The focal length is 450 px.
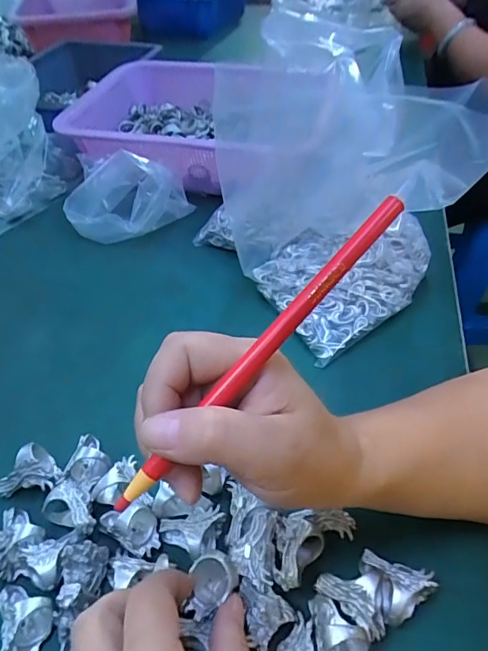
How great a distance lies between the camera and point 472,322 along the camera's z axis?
1054 mm

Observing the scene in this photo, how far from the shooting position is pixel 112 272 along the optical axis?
1.555 ft

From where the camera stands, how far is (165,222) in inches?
20.32

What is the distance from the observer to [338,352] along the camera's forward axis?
374 mm

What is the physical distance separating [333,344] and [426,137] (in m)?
0.166

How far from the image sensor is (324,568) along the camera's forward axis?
0.870 feet

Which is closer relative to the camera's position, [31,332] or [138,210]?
[31,332]

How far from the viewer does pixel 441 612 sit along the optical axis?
0.822ft

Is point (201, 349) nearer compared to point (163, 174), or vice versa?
point (201, 349)

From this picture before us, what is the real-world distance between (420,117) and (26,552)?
356mm

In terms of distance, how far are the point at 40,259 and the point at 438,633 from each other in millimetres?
469

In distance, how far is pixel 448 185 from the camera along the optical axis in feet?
1.049

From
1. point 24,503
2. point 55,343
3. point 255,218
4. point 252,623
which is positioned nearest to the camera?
point 252,623

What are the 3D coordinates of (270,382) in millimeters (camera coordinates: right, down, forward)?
(11, 24, 191)

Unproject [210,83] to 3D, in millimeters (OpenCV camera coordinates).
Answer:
(-46, -331, 623)

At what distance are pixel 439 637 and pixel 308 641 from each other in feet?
0.243

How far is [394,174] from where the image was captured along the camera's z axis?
0.359 m

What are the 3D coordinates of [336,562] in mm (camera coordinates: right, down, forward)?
(54, 139, 266)

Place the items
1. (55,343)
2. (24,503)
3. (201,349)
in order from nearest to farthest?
(201,349)
(24,503)
(55,343)

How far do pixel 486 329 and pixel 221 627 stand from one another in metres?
1.028

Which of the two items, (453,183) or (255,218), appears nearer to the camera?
(453,183)

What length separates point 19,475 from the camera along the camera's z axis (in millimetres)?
299
